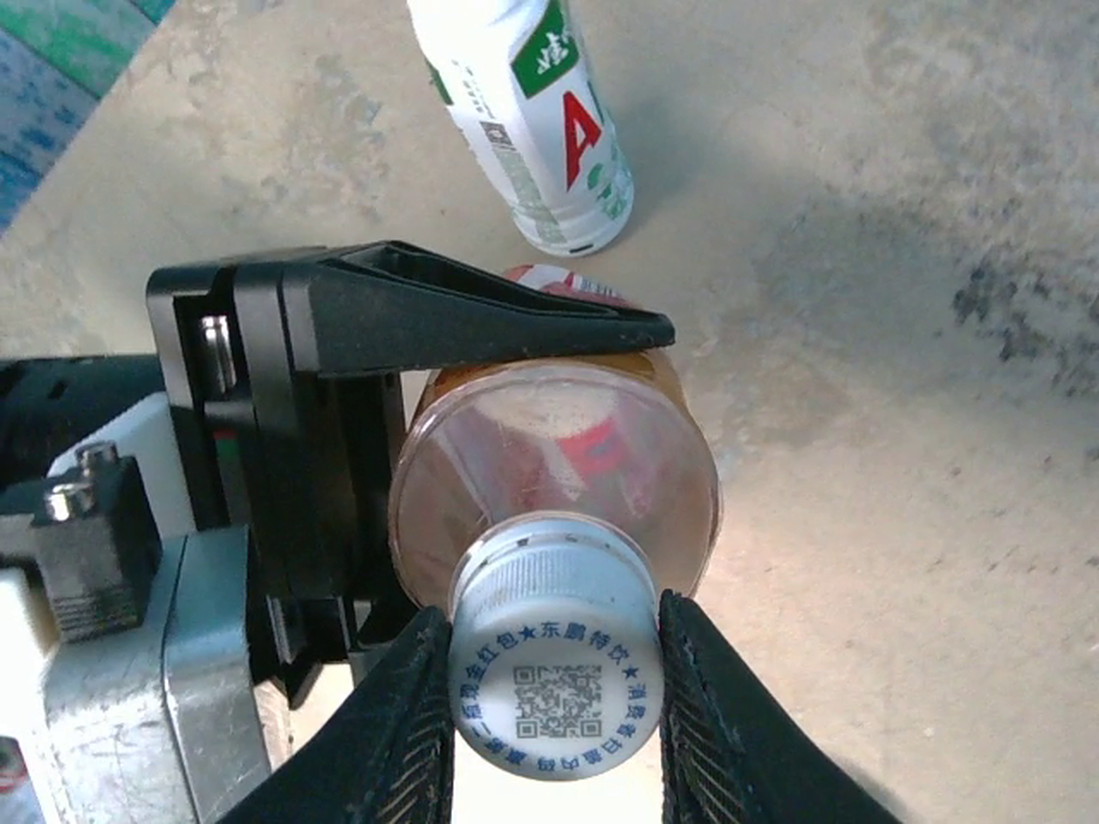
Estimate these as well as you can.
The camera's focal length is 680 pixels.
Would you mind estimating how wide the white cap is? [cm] 2.7 centimetres
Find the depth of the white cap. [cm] 8.5 centimetres
